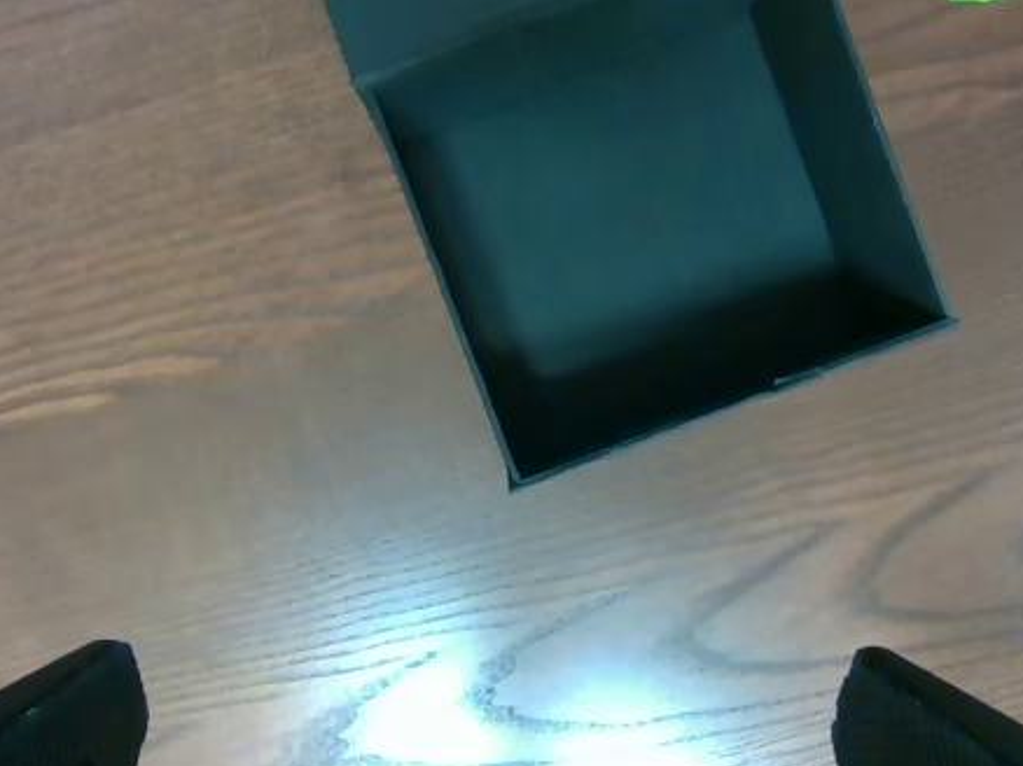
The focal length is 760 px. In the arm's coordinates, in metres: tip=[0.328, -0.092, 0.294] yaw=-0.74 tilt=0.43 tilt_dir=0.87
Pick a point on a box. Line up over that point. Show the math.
Box: pixel (636, 145)
Where the gripper would land: (491, 465)
Error right in the image ≈ 0.073 m
Error up in the image ≈ 0.167 m
Image right, in the arm's axes = (cos(yaw), sin(yaw)) = (cos(-0.74), sin(-0.74)) = (0.738, -0.674)
Image up, in the arm's axes = (-sin(yaw), cos(yaw)) = (0.674, 0.738)
Move = error right × image right + error up × image up = 0.073 × (0.738, -0.674) + 0.167 × (0.674, 0.738) = (0.166, 0.074) m
New position = tip + move = (0.328, -0.092) + (0.166, 0.074) = (0.494, -0.018) m
Distance to move = √(0.166² + 0.074²) = 0.182 m
Lined up to begin with (within 0.02 m)? 0.182 ≥ 0.02, so no
